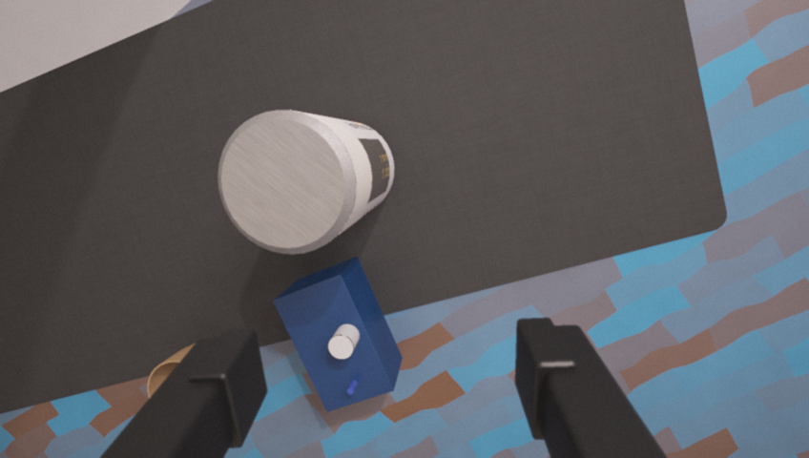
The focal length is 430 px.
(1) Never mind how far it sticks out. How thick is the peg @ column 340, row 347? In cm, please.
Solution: 1.6
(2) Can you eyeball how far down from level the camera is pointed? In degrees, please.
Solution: 76
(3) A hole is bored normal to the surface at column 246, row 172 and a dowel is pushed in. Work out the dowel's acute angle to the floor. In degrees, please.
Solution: 90
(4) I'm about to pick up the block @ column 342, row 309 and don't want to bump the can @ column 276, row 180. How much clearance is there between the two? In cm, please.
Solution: 3.2
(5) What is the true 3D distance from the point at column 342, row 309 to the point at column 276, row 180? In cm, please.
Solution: 11.9
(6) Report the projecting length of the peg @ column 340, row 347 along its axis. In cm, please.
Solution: 1.8
